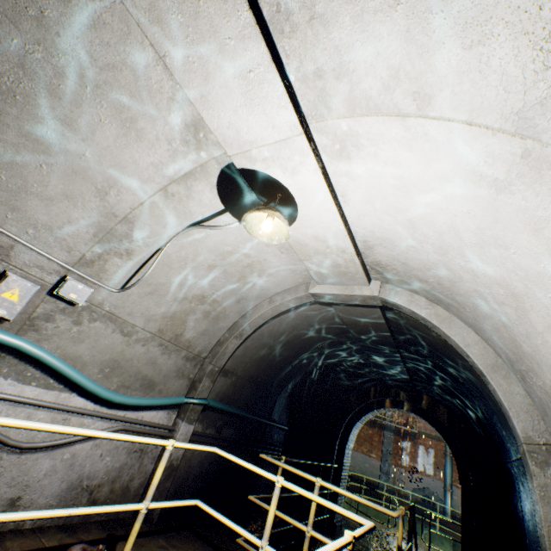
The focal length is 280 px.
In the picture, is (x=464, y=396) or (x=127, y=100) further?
(x=464, y=396)

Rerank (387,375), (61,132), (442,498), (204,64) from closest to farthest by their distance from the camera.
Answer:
(204,64), (61,132), (387,375), (442,498)

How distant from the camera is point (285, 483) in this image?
267 centimetres

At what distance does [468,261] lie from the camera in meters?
2.28

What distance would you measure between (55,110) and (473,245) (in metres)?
3.58

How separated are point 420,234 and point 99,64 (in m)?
3.06

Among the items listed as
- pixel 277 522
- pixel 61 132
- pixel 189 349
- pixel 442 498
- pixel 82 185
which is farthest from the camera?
pixel 442 498

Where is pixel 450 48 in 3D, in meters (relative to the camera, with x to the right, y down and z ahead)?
(0.81, -1.04, 1.27)

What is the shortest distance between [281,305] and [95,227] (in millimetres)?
2851

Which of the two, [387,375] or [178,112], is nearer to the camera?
[178,112]

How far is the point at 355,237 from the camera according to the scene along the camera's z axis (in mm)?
3303

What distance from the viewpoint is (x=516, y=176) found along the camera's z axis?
4.59ft

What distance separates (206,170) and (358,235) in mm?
1865

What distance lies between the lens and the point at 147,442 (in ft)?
8.14

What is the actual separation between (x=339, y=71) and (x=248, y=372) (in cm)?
521

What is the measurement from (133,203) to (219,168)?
105cm

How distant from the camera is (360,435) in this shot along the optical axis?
68.1ft

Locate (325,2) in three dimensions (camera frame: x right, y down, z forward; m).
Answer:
(0.27, -1.50, 1.51)

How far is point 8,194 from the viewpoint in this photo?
98.4 inches

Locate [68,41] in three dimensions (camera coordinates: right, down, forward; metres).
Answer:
(-1.55, -1.75, 2.07)

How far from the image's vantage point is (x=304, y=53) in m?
1.82

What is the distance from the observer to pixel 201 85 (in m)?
2.14

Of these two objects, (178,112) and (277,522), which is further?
(277,522)
